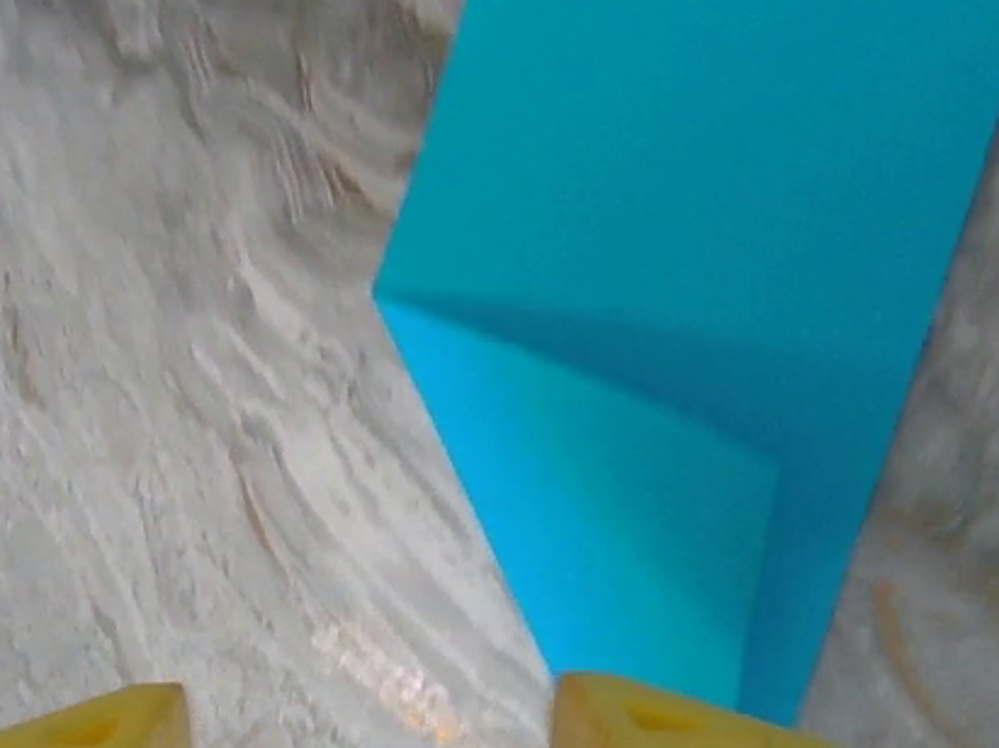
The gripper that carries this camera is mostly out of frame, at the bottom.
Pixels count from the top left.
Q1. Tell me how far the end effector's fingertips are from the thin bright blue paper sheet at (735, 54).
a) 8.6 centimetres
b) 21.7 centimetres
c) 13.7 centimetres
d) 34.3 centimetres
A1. c

